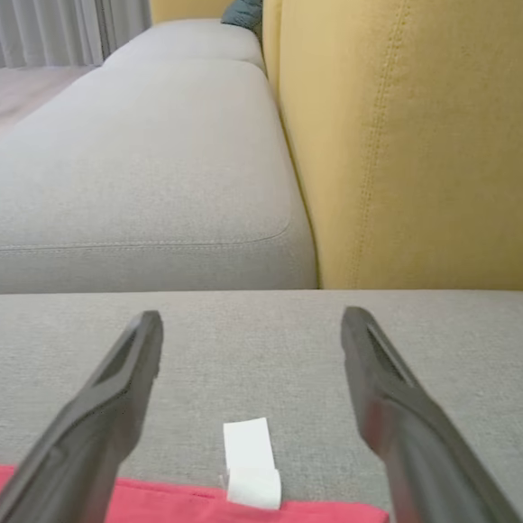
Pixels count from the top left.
is the white tag thinner than 1.3 cm across
(yes/no)
No.
